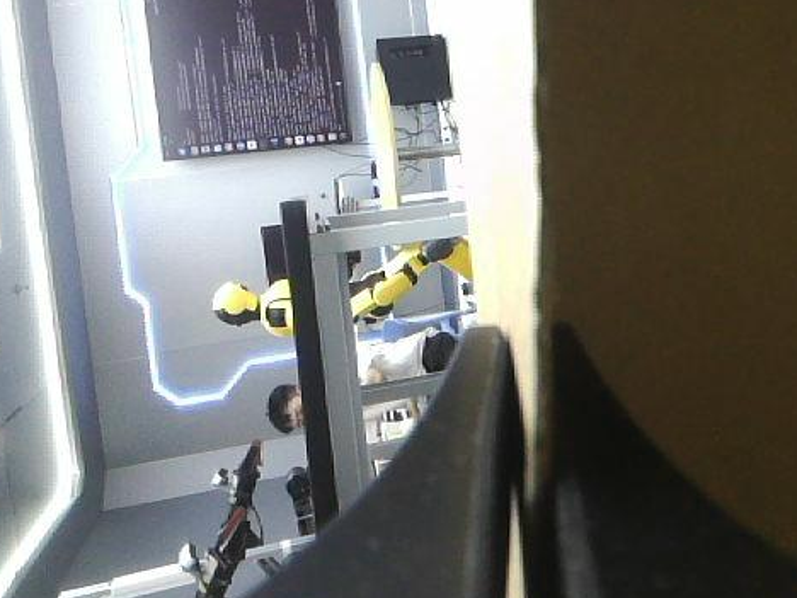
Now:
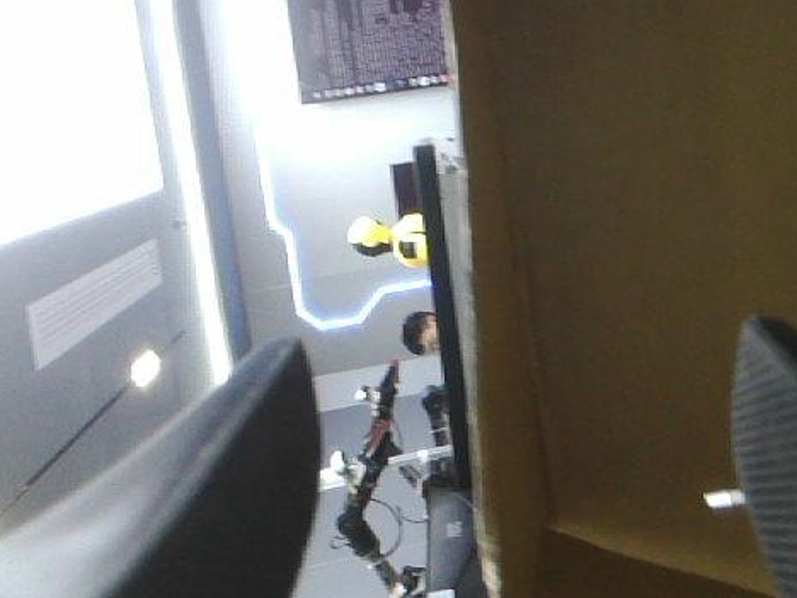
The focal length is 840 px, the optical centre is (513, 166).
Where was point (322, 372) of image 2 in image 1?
[179, 453]
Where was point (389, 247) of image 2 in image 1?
[255, 315]
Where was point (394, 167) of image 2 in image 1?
[264, 230]
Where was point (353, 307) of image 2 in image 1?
[215, 381]
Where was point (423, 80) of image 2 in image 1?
[298, 139]
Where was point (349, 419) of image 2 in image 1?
[204, 507]
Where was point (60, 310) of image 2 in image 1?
out of view
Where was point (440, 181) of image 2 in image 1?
[311, 241]
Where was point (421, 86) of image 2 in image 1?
[296, 145]
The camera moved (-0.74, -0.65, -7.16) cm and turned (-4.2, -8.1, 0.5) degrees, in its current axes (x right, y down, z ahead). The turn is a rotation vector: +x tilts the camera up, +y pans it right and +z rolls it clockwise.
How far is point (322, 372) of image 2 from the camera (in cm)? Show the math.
Match in image 1: (179, 453)
Lens distortion: small
Without the rotation = (179, 453) rotated by (4.2, 8.1, -0.5) degrees = (318, 377)
Parallax in y = 377 − 372 = 5 px, too small to triangulate
Estimated depth ≈ 593.6 cm
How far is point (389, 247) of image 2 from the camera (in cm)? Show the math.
Match in image 1: (255, 315)
Lens distortion: small
Without the rotation = (255, 315) rotated by (4.2, 8.1, -0.5) degrees = (383, 250)
Parallax in x = 383 − 389 = -6 px, too small to triangulate
Estimated depth ≈ 364.4 cm
